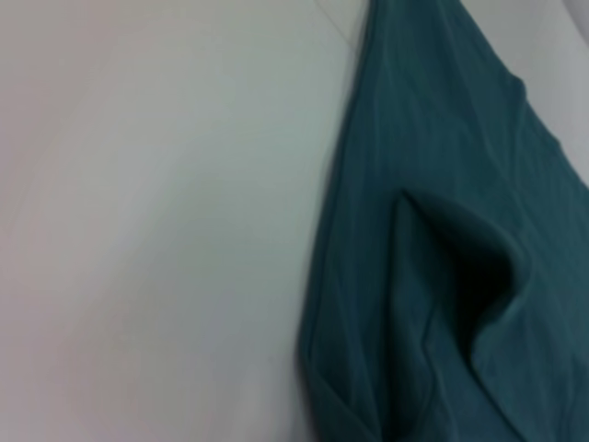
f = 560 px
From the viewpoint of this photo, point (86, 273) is 5.9 inches away.
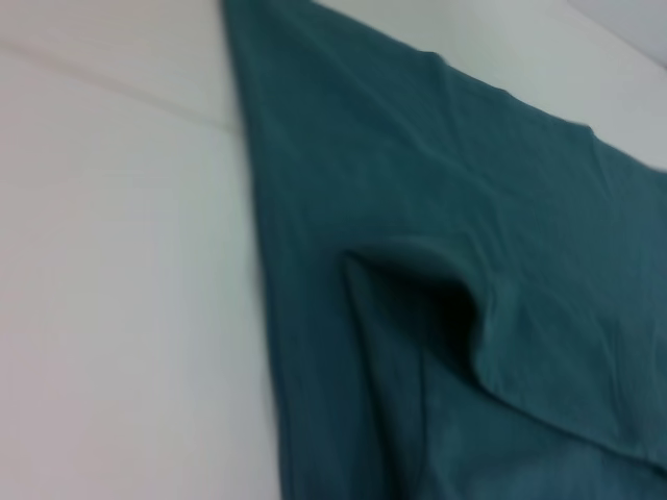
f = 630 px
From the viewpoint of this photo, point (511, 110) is 20.8 inches away.
